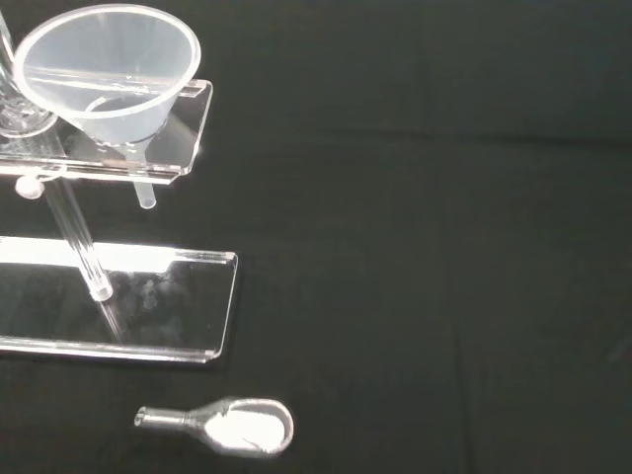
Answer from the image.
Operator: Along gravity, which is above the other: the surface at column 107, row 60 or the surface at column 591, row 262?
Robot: surface at column 107, row 60
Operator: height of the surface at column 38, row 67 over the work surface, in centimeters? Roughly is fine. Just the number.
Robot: 22
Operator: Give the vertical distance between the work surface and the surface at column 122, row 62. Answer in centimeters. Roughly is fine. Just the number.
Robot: 21
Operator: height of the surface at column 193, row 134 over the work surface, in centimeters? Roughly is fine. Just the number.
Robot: 19
